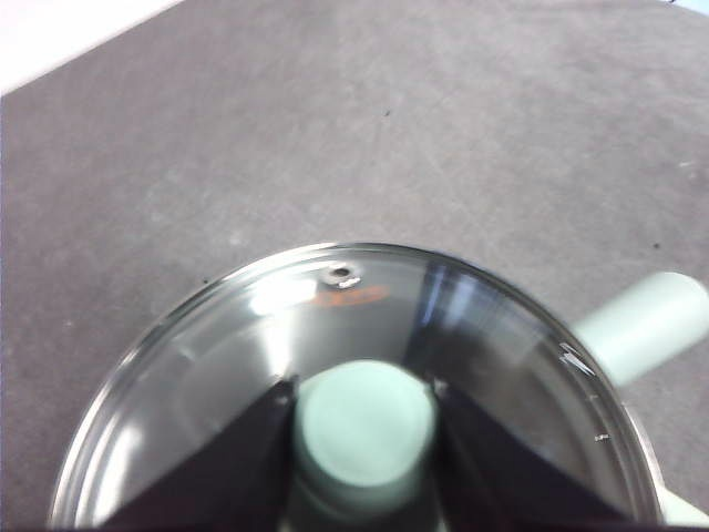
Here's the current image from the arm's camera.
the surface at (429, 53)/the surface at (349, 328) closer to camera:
The surface at (349, 328).
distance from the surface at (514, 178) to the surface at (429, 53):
18.5 centimetres.
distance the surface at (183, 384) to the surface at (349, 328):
5.3 centimetres.
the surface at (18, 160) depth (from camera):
40.3 centimetres.
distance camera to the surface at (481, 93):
47.5 centimetres.
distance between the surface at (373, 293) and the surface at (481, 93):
36.6 centimetres.
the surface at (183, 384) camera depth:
15.1 centimetres.
